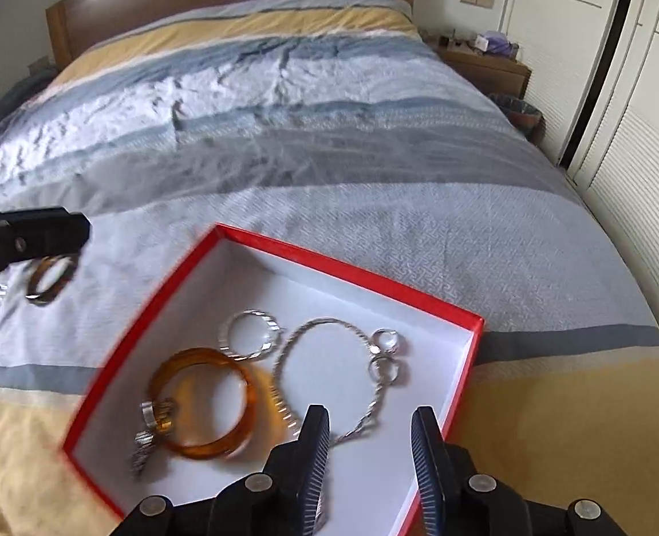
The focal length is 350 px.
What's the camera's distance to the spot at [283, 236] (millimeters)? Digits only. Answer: 295
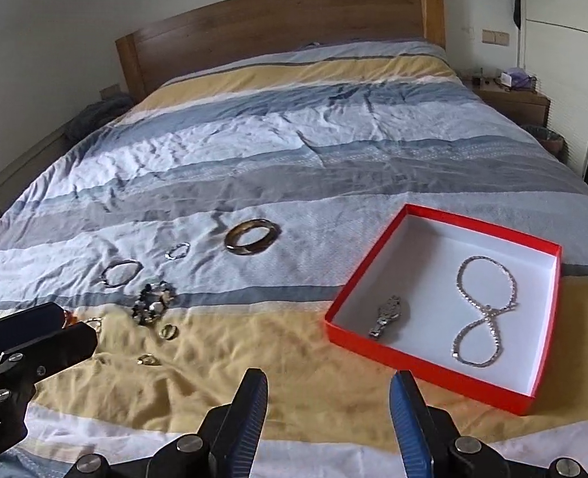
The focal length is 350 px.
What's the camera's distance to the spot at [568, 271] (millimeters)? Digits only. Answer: 325
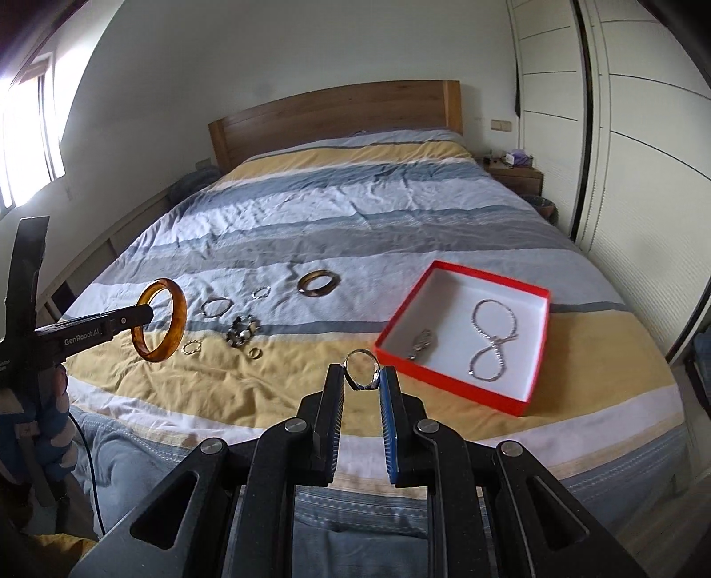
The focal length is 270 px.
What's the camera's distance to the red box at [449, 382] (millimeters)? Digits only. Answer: 297
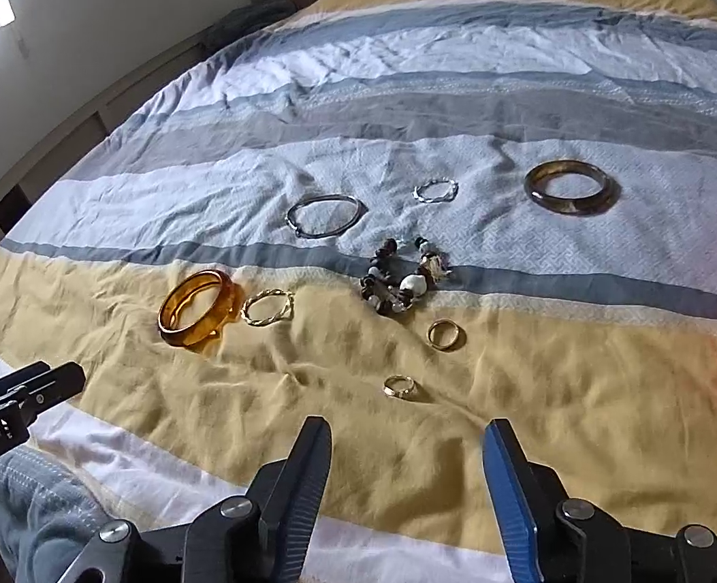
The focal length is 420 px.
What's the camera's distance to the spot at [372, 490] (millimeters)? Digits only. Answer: 201
